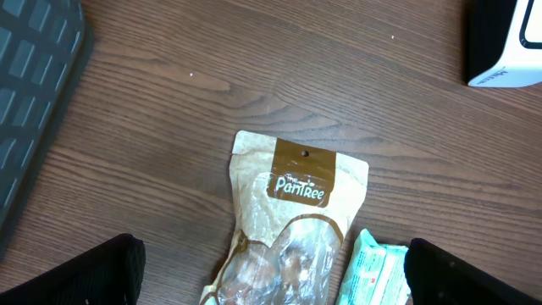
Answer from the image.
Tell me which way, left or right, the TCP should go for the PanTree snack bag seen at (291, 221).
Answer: Confirmed: right.
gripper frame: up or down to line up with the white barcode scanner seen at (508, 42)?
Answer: Shift up.
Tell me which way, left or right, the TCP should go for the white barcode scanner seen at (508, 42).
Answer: Confirmed: right.
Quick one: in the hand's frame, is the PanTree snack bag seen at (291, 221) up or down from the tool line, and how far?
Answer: Move 115 mm down.
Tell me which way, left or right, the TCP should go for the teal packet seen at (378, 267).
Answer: Confirmed: right.
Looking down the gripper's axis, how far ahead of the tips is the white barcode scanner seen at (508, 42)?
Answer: Something like 222 mm.
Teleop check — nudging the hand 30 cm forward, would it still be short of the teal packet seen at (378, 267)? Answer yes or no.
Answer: No.
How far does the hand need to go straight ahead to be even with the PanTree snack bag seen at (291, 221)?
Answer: 152 mm in the pointing direction.
